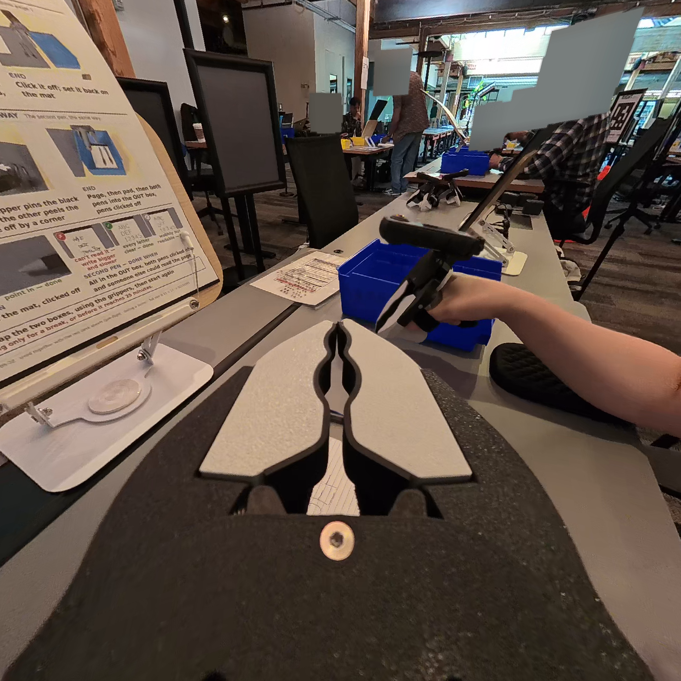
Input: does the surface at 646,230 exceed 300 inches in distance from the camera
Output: no
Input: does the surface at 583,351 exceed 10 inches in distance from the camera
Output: yes
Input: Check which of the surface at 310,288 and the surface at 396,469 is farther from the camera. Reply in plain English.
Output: Between the surface at 310,288 and the surface at 396,469, the one lying at greater depth is the surface at 310,288.
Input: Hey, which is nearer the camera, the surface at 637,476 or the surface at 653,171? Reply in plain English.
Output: Looking at the surface at 637,476 and the surface at 653,171, what sits nearer the lens is the surface at 637,476.
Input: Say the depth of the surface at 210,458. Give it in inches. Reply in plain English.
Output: From the look of it, the surface at 210,458 is 2.6 inches from the camera.
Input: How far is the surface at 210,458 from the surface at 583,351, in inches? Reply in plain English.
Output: From the surface at 210,458 to the surface at 583,351 it is 17.3 inches.
